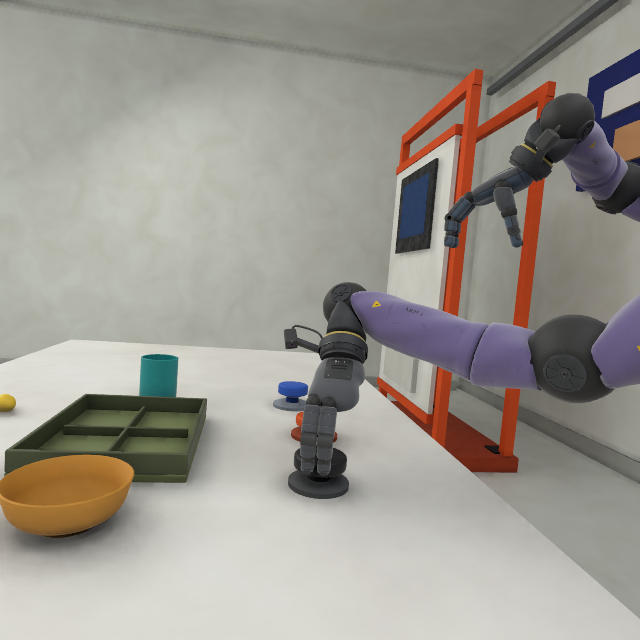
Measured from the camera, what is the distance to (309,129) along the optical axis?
15.144 feet

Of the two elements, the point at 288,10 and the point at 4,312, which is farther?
the point at 4,312

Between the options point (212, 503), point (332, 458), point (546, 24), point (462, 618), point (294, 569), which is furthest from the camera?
point (546, 24)

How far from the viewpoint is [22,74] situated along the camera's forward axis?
13.737ft

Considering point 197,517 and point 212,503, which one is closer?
point 197,517

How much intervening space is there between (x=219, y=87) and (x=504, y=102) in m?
2.80

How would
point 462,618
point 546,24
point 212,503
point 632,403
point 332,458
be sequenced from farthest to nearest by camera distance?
point 546,24
point 632,403
point 332,458
point 212,503
point 462,618

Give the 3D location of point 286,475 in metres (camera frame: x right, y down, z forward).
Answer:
(-0.043, 0.201, 0.598)

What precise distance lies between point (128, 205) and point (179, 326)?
1252mm

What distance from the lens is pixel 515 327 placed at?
1.706 feet

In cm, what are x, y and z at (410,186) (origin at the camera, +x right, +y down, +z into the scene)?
(63.4, -93.5, 323.7)

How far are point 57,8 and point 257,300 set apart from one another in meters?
3.17

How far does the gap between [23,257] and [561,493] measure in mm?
4725

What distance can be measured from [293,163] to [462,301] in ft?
7.57

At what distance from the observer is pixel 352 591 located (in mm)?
381

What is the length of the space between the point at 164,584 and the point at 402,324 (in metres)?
0.37

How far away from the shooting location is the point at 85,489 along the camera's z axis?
488 mm

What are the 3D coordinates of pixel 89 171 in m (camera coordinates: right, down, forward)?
(-2.167, -1.396, 4.344)

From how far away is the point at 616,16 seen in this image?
10.474 ft

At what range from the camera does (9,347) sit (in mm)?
4376

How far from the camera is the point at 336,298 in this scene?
24.65 inches

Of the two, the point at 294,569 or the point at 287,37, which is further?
the point at 287,37

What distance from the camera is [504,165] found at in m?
4.50
